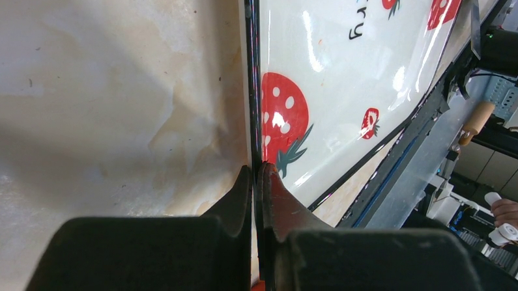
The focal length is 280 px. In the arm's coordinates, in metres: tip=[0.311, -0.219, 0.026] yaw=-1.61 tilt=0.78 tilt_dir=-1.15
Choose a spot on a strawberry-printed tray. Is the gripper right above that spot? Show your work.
Strawberry-printed tray: pixel (354, 33)
Going straight down, the gripper lands at: (242, 158)
Error right in the picture ~ 0.085 m
Error up in the picture ~ 0.057 m
Picture right, in the arm's axes = (cos(yaw), sin(yaw)) = (cos(-1.61), sin(-1.61)) = (-0.039, -0.999)
Picture up, in the arm's axes = (-sin(yaw), cos(yaw)) = (0.999, -0.039)
Move = error right * picture right + error up * picture up = 0.085 * (-0.039, -0.999) + 0.057 * (0.999, -0.039) = (0.054, -0.087) m
Target = tip + move = (0.311, -0.219) + (0.054, -0.087) = (0.365, -0.306) m
Distance to move = sqrt(0.054**2 + (-0.087)**2) = 0.102 m
Lined up (within 0.02 m)? 0.102 >= 0.02, so no
